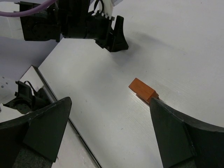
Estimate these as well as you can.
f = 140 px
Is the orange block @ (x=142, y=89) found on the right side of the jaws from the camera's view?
yes

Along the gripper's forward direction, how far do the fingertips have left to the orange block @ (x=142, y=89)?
approximately 111 millimetres

